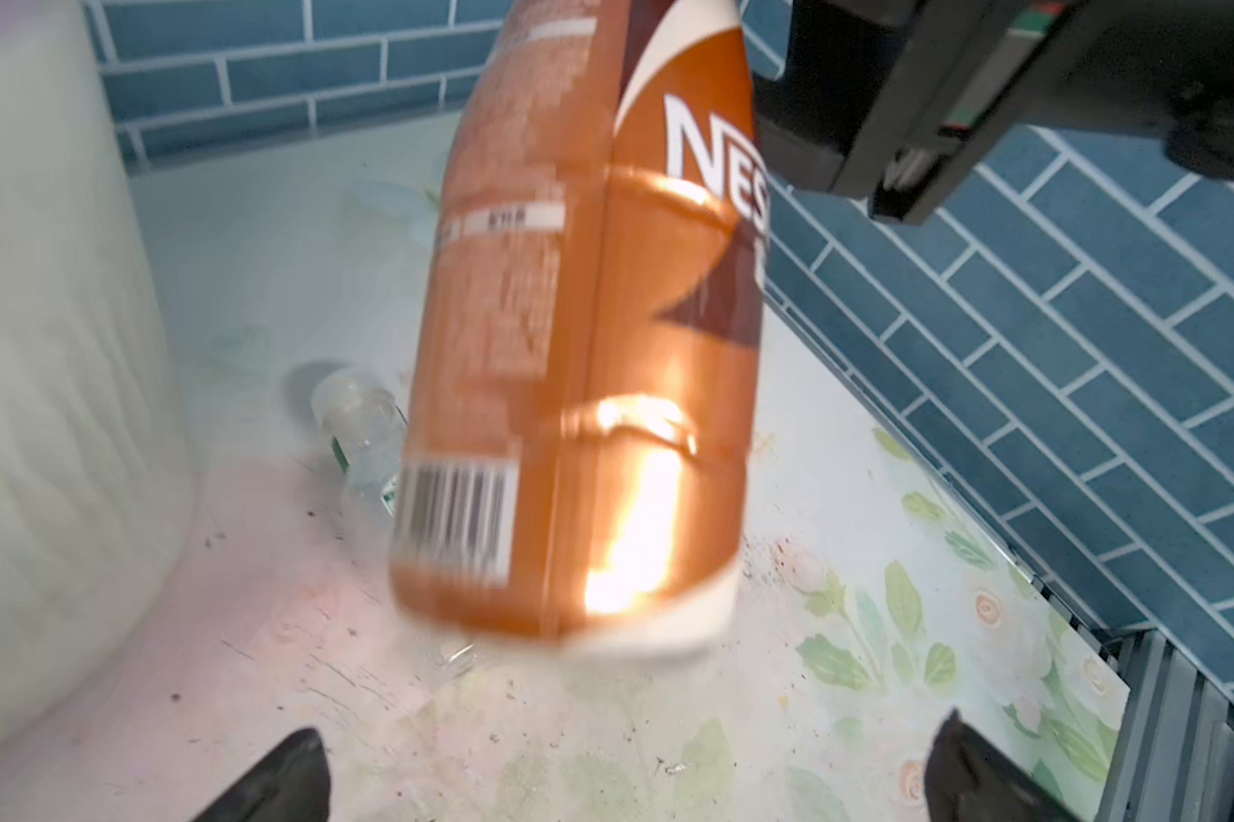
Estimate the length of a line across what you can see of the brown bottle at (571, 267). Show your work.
Real span ~ 5.4 cm
Opposite edges: (435, 249), (762, 294)
Span in pixels = sqrt((762 - 435)**2 + (294 - 249)**2) = 330 px
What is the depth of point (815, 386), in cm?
53.5
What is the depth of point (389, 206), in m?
0.472
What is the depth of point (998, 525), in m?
0.583
